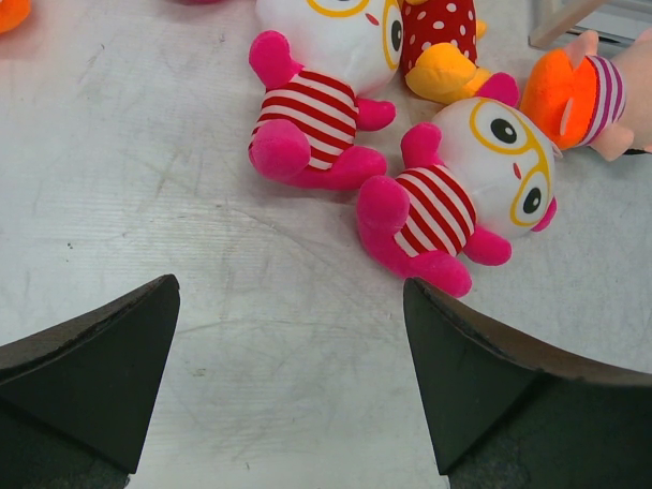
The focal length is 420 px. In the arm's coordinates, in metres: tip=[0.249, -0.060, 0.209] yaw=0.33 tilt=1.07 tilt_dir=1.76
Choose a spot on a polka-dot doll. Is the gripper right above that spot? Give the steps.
Polka-dot doll: at (443, 28)
Going straight down, the gripper lands at: (242, 296)
Error right in the picture ≈ 0.142 m
Error up in the picture ≈ 0.209 m
Picture right, in the arm's axes = (cos(yaw), sin(yaw)) = (cos(0.33), sin(0.33)) = (0.946, 0.324)
Picture up, in the arm's axes = (-sin(yaw), cos(yaw)) = (-0.324, 0.946)
Move = error right × picture right + error up × picture up = 0.142 × (0.946, 0.324) + 0.209 × (-0.324, 0.946) = (0.067, 0.244) m
Goal = tip + move = (0.249, -0.060) + (0.067, 0.244) = (0.316, 0.184) m
Distance to move = √(0.067² + 0.244²) = 0.253 m
Lined up (within 0.02 m)? 0.253 ≥ 0.02, so no
